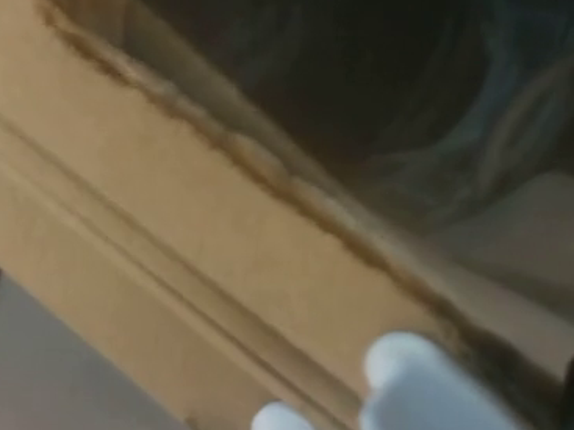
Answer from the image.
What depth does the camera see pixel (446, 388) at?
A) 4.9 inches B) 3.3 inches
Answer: A) 4.9 inches
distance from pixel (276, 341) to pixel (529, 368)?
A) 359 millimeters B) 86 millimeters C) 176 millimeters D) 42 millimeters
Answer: D) 42 millimeters
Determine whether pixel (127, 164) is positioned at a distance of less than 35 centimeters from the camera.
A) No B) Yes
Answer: B) Yes
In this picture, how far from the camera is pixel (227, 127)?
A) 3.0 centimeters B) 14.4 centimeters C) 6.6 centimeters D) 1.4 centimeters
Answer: B) 14.4 centimeters
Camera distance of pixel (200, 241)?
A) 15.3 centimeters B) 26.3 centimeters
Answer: A) 15.3 centimeters
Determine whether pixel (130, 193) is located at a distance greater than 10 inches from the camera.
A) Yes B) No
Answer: B) No
